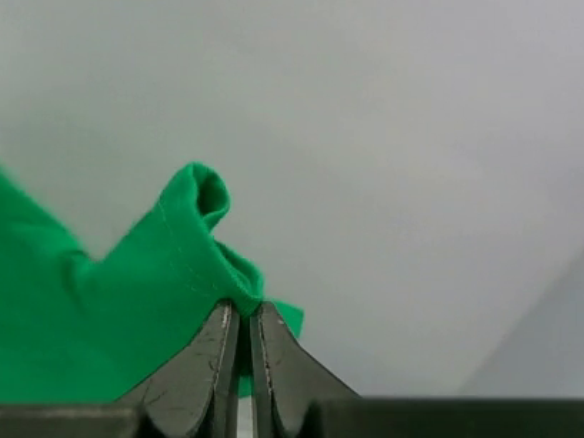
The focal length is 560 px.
Operator: Of the two, the spot at (521, 331) and the spot at (272, 22), which is closest to the camera?
[1] the spot at (521, 331) [2] the spot at (272, 22)
Robot: [2]
Operator: From the camera, how far is the spot at (531, 54)?
[1] 331 mm [2] 514 mm
Robot: [2]
Operator: Out of the spot at (230, 10) and the spot at (483, 199), which one is the farther away?
[1] the spot at (483, 199) [2] the spot at (230, 10)
Robot: [1]
Operator: Is the spot at (267, 193) less than 400 mm out from the lens?
[1] Yes [2] No
Robot: [2]
Operator: Is the spot at (107, 183) at less than 1000 mm from the camera?
[1] Yes [2] No
Robot: [1]
Operator: What is the direct line distance between the spot at (107, 183) and the spot at (483, 199)?
[1] 1099 mm [2] 646 mm [3] 379 mm
Robot: [3]
Operator: Tell me how far it is between the spot at (531, 54) and the spot at (521, 331).
[1] 297 mm [2] 95 mm [3] 524 mm [4] 168 mm
Robot: [1]
